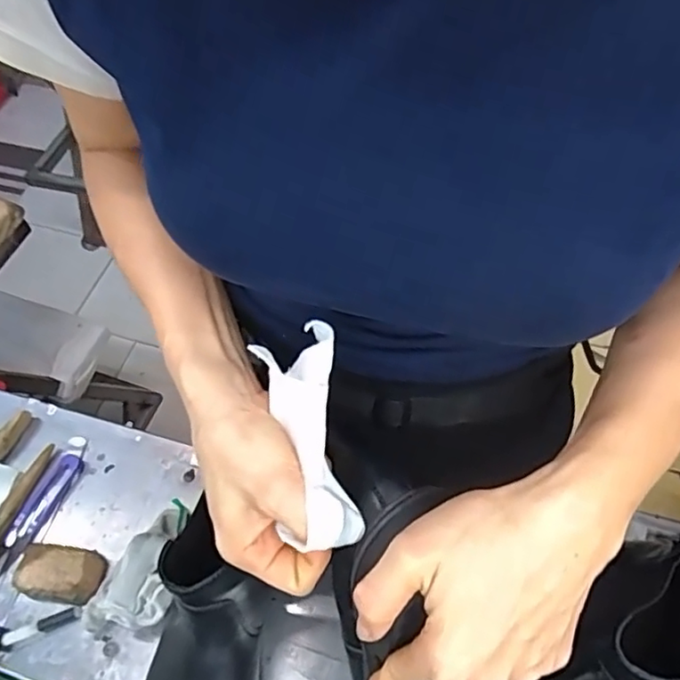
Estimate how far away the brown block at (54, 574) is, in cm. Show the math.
Endpoints: (17, 566), (103, 580)
Actual size ~ 7.7 cm
Size in pixels = sqrt((103 - 17)**2 + (580 - 566)**2) = 87 px
Focal length ~ 590 px
Depth = focal length * actual size / size in pixels = 590 * 7.7 / 87 = 52.2 cm
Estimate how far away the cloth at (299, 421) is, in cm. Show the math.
Endpoints: (305, 323), (341, 547)
Actual size ~ 11.4 cm
Size in pixels = sqrt((341 - 305)**2 + (547 - 323)**2) = 227 px
Depth = focal length * actual size / size in pixels = 590 * 11.4 / 227 = 29.6 cm
